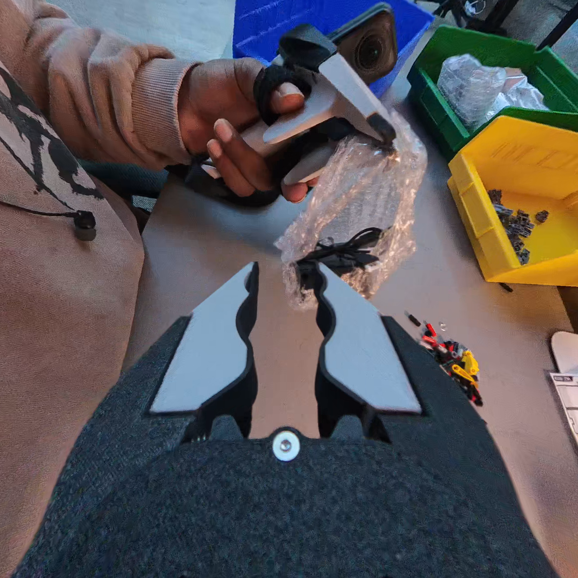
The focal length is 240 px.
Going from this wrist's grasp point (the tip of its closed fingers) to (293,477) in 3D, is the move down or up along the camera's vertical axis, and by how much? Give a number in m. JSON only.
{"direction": "down", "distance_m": 0.051}

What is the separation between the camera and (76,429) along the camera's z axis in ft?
0.54

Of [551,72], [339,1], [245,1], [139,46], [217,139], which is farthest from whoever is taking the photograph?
[551,72]

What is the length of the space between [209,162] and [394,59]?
0.595 ft

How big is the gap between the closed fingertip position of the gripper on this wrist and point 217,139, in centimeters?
11.3

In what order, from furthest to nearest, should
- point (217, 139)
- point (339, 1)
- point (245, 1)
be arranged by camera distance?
1. point (339, 1)
2. point (245, 1)
3. point (217, 139)

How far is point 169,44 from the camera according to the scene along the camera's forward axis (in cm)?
150.6

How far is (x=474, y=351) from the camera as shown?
0.963 ft

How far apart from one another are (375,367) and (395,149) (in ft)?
0.34

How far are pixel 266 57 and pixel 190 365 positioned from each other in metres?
0.53

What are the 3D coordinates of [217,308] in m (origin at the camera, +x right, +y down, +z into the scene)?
(-0.029, 0.008, 0.097)

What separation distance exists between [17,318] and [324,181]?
188mm

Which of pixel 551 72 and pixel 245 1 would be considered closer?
pixel 245 1

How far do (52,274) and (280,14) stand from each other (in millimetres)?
505

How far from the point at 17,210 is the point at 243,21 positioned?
15.20 inches

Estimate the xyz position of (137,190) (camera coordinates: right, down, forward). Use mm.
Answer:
(-222, -144, 356)

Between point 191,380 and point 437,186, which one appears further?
point 437,186

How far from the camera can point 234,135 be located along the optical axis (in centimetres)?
17.6

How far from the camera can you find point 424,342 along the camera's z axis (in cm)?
28.1

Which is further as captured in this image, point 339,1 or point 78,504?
point 339,1

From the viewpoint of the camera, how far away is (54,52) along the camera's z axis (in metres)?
0.20

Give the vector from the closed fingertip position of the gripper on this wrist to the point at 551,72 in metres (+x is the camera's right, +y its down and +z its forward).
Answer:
(0.524, -0.418, 0.331)

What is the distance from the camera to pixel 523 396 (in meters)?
0.28

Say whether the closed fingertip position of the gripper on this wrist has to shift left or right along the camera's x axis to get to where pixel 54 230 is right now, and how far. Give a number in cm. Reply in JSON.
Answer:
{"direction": "left", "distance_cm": 15.8}

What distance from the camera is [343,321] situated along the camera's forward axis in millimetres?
91

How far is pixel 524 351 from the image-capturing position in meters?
0.31

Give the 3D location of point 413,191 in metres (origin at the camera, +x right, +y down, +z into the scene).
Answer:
(0.062, -0.049, 0.121)
